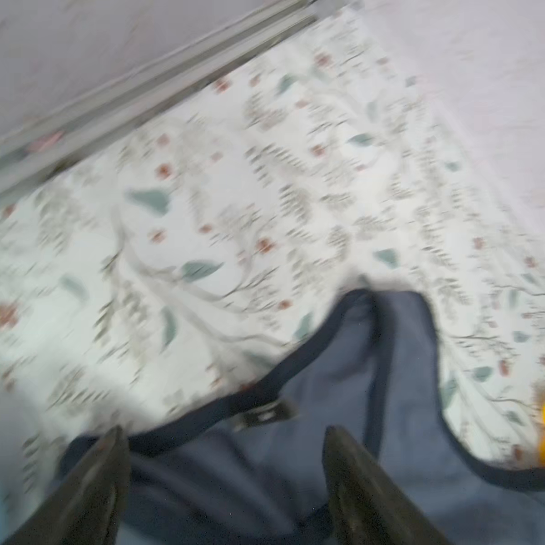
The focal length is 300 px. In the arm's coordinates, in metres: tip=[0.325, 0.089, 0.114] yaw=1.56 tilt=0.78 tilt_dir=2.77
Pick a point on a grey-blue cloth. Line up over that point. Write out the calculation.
Grey-blue cloth: pixel (224, 485)
Spot straight below the gripper: (180, 396)
Error right in the image ≈ 0.030 m
Error up in the image ≈ -0.051 m
Image right, in the arm's axes = (cos(yaw), sin(yaw)) = (cos(1.56), sin(1.56)) = (0.011, 1.000)
Image up, in the arm's axes = (-sin(yaw), cos(yaw)) = (-1.000, 0.011)
Move = error right · image right + error up · image up = 0.030 · (0.011, 1.000) + (-0.051) · (-1.000, 0.011) = (0.051, 0.029) m
Target = tip + move = (0.325, 0.089) + (0.051, 0.029) = (0.376, 0.118) m
Distance to move = √(0.051² + 0.029²) = 0.059 m
Lined up before the move (within 0.02 m)? 0.059 ≥ 0.02, so no
